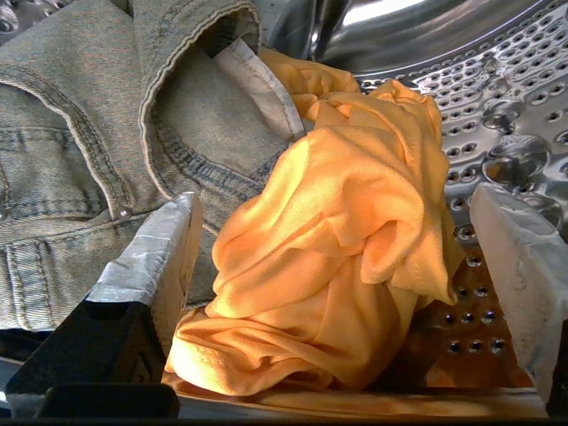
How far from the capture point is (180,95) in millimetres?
206

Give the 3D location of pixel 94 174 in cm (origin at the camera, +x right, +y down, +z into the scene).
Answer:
(-9.4, -1.9, 19.5)

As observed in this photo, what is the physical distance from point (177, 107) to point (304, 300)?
122mm

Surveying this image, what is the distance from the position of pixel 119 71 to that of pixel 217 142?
0.077m

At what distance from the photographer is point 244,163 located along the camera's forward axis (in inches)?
7.45

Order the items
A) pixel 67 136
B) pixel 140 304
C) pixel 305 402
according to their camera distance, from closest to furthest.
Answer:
pixel 140 304 → pixel 305 402 → pixel 67 136

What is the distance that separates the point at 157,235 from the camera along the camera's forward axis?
0.098 m

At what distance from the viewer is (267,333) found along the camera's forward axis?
15.4cm

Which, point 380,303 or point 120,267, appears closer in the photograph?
point 120,267

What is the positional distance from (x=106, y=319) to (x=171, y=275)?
0.020 metres

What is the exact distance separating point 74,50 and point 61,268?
13.1 cm

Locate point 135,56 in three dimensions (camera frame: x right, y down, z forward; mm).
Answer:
(-86, -92, 227)

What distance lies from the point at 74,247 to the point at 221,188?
7.2 cm

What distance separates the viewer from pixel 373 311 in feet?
0.524

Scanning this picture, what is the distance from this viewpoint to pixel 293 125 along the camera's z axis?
220mm

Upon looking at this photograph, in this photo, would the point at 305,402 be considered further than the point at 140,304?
Yes

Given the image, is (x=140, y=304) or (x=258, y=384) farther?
(x=258, y=384)

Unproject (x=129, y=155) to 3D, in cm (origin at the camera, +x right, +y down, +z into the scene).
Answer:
(-8.1, -3.0, 20.5)

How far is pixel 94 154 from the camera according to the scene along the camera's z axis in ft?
0.654

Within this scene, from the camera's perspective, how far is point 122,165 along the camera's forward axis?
20.2cm

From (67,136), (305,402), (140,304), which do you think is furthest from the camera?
(67,136)

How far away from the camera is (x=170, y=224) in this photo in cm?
10.3

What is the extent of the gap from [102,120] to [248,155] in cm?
8.3
